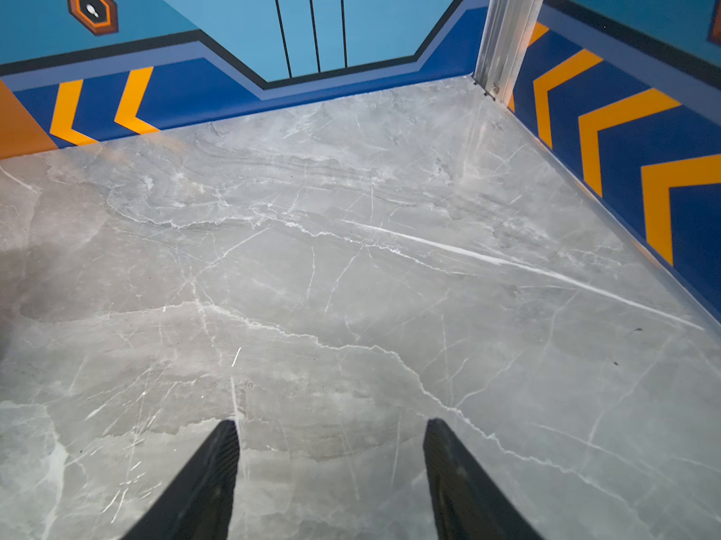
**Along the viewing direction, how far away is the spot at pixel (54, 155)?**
Roughly 33 centimeters.

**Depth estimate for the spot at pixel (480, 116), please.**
I'd estimate 33 centimeters.

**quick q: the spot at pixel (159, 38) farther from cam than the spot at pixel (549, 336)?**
yes

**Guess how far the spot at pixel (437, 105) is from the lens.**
I'd say 35 centimeters.

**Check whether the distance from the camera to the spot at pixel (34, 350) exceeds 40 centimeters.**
no

